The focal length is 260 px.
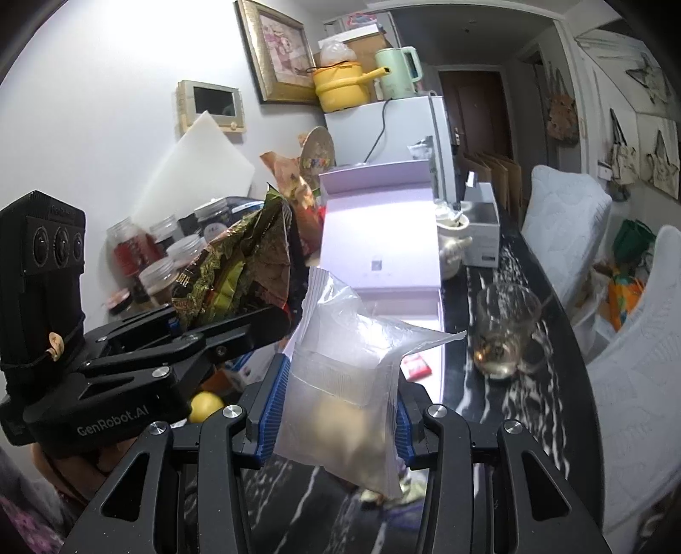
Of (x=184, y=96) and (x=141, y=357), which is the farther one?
(x=184, y=96)

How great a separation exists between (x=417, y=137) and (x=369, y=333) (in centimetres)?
106.5

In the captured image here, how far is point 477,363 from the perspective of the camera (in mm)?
327

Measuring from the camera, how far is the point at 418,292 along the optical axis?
1.404ft

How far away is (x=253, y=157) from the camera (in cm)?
72.1

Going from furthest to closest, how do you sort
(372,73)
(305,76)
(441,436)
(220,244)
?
(305,76) > (372,73) > (220,244) > (441,436)

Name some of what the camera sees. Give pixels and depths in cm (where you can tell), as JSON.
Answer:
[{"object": "clear zip bag", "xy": [340, 375]}, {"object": "dark marbled worktop", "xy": [502, 272], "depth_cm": 50.3}]

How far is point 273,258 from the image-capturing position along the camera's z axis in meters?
0.130

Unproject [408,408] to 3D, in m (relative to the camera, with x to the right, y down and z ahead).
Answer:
(0.024, 0.039, 0.078)

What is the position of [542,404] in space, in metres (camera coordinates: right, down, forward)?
(0.274, 0.150, 0.241)

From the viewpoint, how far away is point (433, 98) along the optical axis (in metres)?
0.778

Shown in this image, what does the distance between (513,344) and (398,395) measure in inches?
10.31

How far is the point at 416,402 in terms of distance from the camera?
8.1cm

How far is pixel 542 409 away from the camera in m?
0.236

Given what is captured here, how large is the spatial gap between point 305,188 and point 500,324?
16.42 inches

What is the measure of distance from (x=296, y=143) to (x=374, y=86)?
499 mm

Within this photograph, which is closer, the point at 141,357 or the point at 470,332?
the point at 141,357

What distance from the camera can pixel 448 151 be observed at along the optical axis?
882mm
